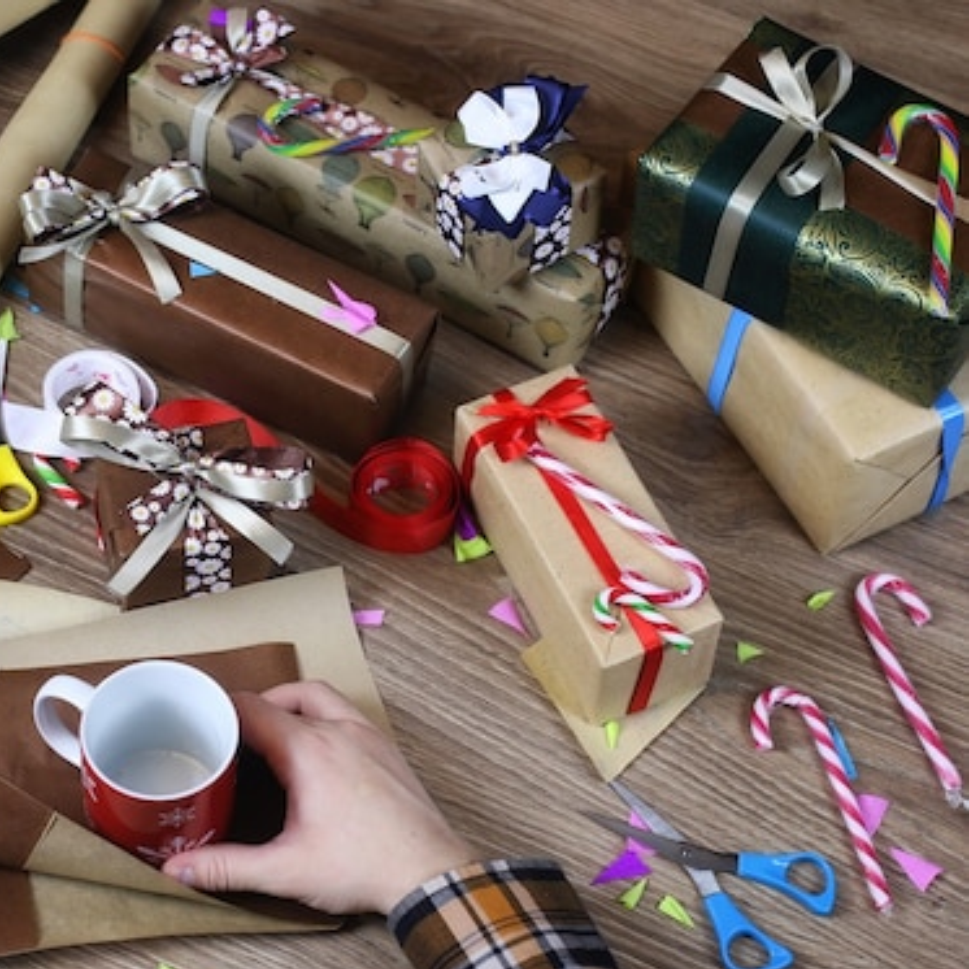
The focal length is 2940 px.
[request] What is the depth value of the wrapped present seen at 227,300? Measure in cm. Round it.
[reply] approximately 163 cm
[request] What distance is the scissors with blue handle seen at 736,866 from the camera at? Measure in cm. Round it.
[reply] approximately 150 cm
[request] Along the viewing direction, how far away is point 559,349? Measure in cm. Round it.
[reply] approximately 165 cm
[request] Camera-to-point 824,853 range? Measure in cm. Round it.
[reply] approximately 151 cm
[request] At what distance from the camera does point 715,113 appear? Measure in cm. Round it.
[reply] approximately 159 cm
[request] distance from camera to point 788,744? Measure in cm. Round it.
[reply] approximately 154 cm
